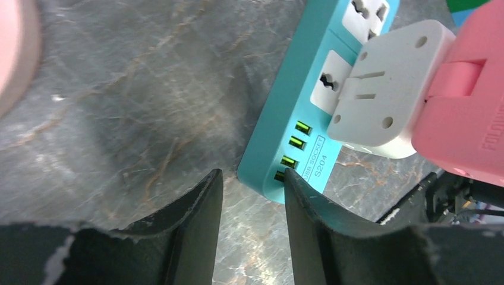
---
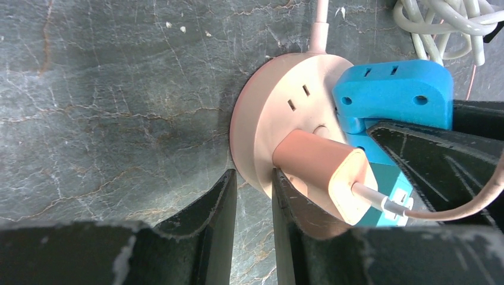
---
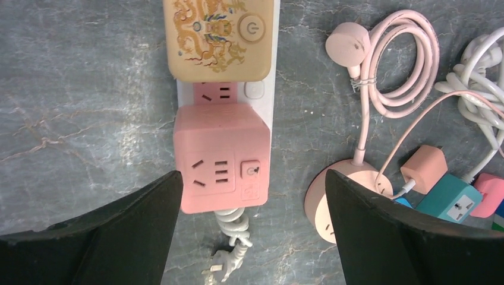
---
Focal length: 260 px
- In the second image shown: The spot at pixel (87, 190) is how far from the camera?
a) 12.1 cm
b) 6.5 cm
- a
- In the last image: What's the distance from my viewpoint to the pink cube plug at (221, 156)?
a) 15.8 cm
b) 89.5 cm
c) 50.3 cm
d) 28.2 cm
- a
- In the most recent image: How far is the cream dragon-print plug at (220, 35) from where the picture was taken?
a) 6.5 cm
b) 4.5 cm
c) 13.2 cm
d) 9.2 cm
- c
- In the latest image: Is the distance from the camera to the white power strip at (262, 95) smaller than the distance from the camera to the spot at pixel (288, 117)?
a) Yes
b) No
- a
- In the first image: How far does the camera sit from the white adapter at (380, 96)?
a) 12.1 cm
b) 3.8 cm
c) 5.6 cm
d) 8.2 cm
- a
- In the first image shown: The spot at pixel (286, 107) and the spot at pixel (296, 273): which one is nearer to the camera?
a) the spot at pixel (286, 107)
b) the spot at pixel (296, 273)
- b
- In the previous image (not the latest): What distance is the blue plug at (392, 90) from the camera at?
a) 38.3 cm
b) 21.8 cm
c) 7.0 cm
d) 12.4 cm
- d
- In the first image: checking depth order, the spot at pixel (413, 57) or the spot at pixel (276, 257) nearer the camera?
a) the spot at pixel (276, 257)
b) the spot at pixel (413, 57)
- b
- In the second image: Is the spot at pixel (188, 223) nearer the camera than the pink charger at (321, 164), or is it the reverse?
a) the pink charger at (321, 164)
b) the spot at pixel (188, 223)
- b
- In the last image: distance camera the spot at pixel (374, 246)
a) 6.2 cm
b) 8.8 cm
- b
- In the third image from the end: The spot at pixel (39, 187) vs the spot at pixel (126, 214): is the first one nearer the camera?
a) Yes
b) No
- a
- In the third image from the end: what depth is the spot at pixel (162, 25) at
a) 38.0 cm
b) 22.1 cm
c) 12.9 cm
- c
